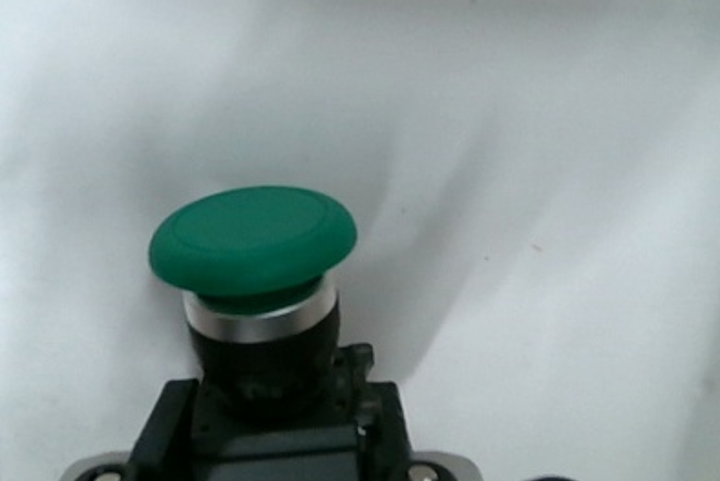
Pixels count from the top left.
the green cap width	4 centimeters
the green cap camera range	13 centimeters
